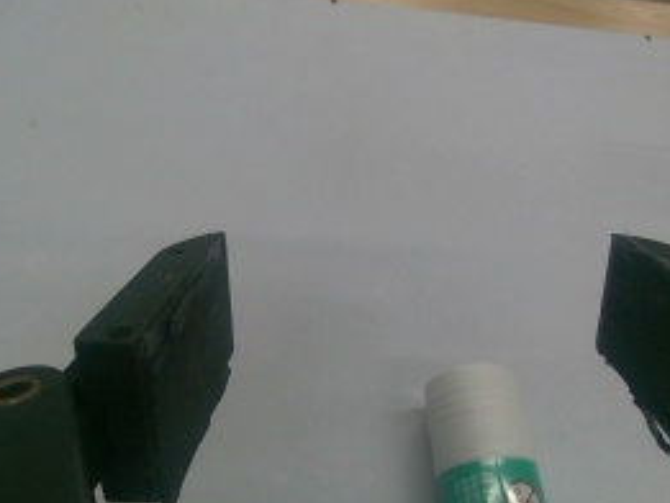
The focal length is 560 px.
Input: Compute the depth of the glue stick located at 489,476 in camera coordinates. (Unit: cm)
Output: 13.0 centimetres.
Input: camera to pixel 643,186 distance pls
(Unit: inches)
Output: 9.8 inches.
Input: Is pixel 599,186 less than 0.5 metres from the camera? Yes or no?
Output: Yes.
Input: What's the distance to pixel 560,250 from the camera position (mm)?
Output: 216 millimetres.
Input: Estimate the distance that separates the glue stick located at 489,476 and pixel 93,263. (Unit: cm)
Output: 13.6 centimetres.
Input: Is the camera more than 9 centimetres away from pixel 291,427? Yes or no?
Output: Yes.
